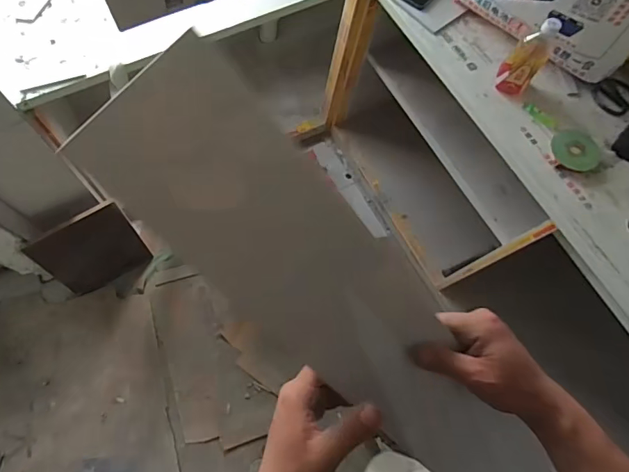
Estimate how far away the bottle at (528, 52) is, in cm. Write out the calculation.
Opposite edges: (557, 18), (501, 92)
Physical span ≈ 19.2 cm
Span in pixels = √((557 − 501)² + (92 − 18)²) = 93 px
Focal length ≈ 430 px
Distance = focal length × physical span ÷ span in pixels = 430 × 19.2 ÷ 93 = 88.8 cm
